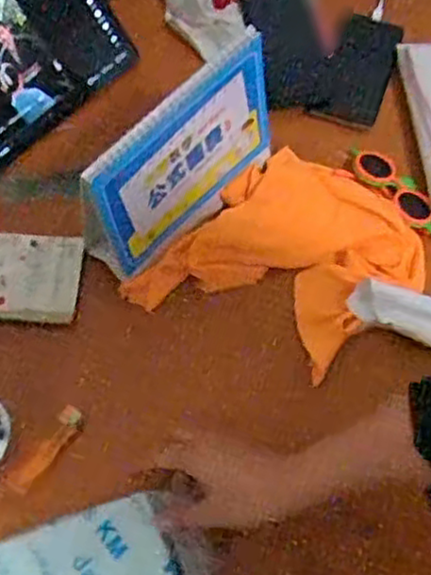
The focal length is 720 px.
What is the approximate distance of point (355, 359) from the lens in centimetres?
67.0

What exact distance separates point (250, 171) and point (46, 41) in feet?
0.823

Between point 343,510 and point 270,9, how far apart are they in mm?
621

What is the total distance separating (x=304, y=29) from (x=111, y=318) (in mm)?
470

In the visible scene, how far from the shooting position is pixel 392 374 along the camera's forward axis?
0.665 metres

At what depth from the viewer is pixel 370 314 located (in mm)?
672

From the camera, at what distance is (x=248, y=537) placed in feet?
1.850

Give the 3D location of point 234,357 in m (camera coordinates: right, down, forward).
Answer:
(0.017, 0.065, 0.679)

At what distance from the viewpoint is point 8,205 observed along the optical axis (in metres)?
0.742

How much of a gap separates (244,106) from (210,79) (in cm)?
7.3

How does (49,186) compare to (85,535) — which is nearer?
(85,535)

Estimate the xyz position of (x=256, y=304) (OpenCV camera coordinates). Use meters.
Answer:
(0.038, 0.016, 0.691)

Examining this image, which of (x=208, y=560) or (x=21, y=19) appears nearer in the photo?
(x=208, y=560)

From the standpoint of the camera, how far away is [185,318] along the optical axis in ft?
2.257

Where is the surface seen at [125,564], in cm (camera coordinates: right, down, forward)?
(-7.2, 21.9, 58.4)

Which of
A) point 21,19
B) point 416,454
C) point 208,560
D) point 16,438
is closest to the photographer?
point 416,454

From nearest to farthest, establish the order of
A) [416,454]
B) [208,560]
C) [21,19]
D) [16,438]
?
[416,454]
[208,560]
[16,438]
[21,19]

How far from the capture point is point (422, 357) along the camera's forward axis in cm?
66.5

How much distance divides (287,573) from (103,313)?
275 mm

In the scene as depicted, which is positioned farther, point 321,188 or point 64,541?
point 321,188

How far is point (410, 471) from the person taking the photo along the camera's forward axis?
50.8cm

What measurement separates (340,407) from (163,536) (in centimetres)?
19.3

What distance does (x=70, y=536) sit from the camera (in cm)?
59.3
